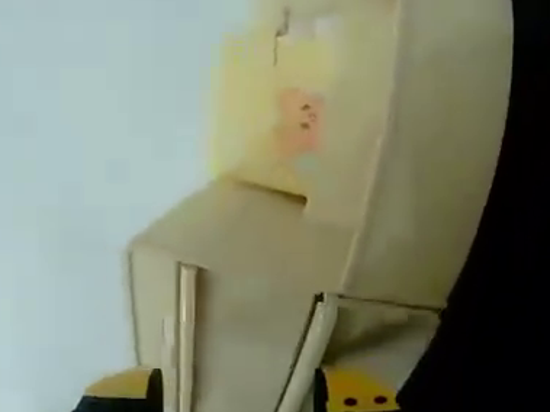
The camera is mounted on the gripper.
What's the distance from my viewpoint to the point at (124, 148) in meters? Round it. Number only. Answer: 0.32
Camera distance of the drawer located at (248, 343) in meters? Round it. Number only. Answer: 0.13
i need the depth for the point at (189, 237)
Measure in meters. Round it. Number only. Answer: 0.14
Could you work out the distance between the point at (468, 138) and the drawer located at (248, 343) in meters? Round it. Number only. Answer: 0.13
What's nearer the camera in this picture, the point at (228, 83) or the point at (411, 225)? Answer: point at (411, 225)
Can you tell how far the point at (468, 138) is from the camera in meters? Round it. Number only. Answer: 0.10
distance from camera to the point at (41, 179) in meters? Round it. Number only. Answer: 0.34
